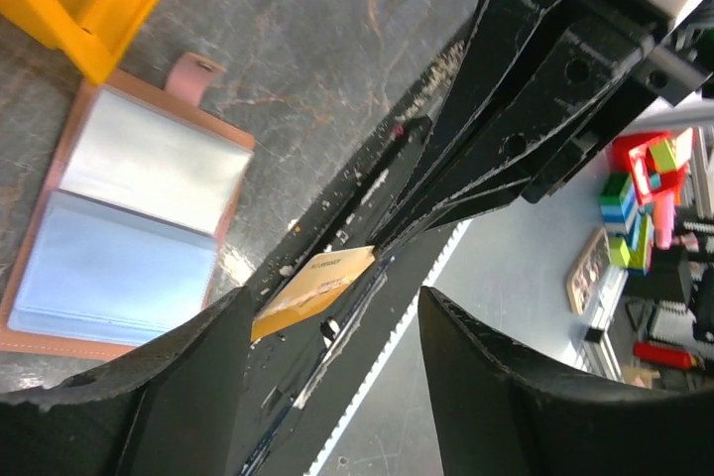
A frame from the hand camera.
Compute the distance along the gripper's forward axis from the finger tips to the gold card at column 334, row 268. around 0.9 in
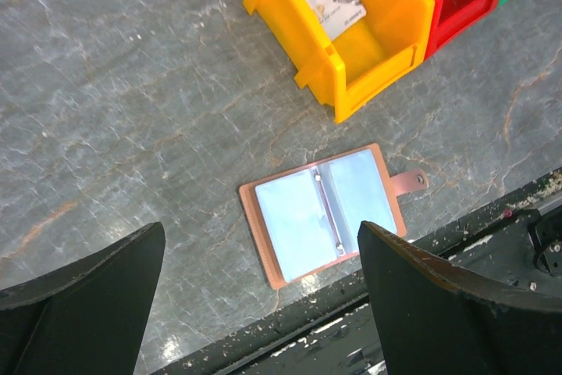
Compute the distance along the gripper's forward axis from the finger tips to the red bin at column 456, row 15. around 10.7 in
